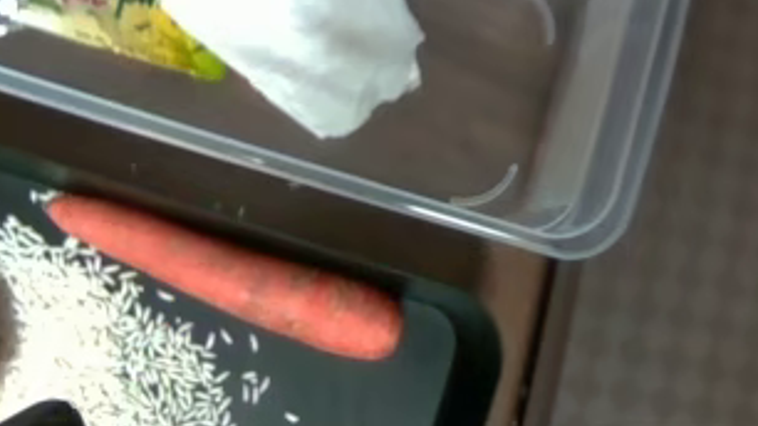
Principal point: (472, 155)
<question>What would the coordinates of the yellow-green packet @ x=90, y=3 be in the camera's reference frame (x right, y down, z forward), in centimetres?</question>
<answer>(-14.1, -5.6, 29.5)</answer>
<question>Give the position of the carrot in the camera frame (x right, y down, z forward), in centimetres.</question>
<answer>(-6.6, 5.1, 28.8)</answer>
